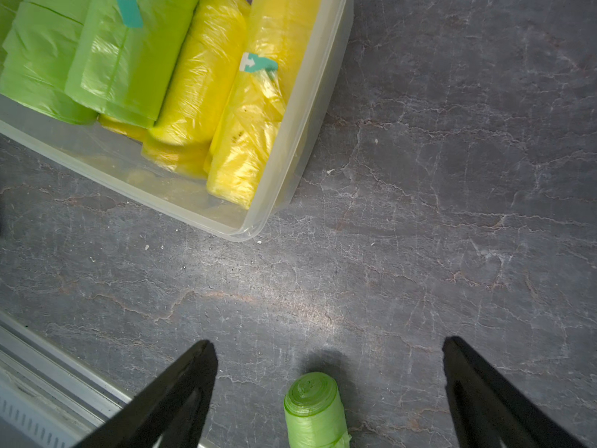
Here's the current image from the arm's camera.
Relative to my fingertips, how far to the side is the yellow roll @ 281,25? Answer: 2.7 cm left
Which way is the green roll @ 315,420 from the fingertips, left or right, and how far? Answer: 1.0 cm left
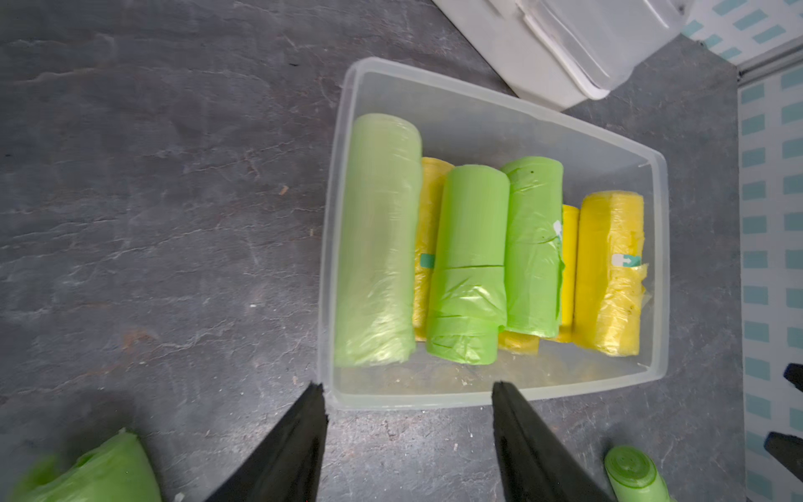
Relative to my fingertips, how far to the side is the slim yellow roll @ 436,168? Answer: 2.5 cm right
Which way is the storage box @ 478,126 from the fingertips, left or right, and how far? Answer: 6.0 cm right
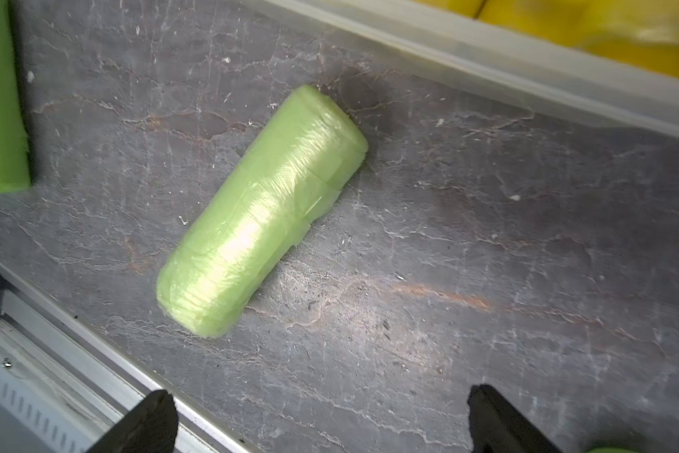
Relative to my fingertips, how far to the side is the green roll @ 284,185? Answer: 1.8 cm left
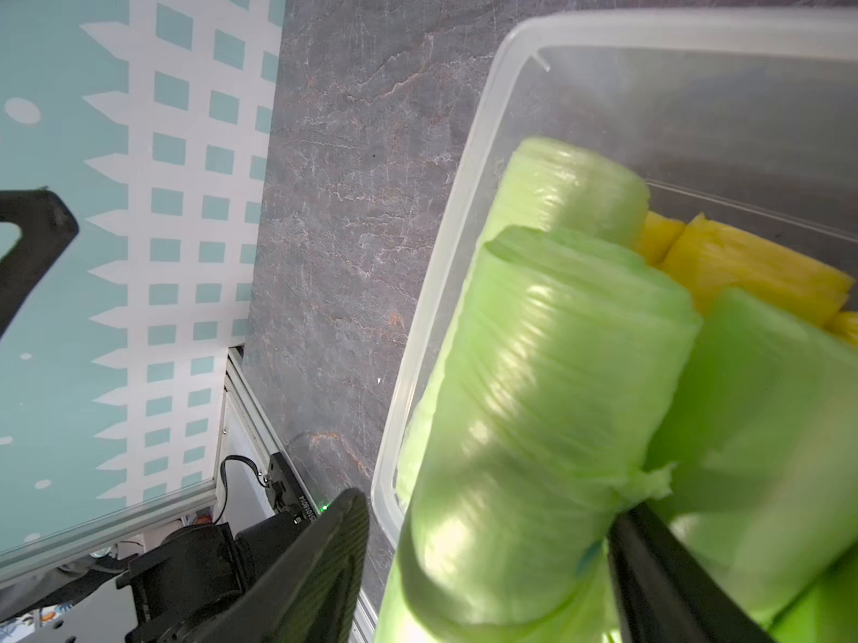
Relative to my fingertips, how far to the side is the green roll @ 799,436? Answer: 6.8 cm right
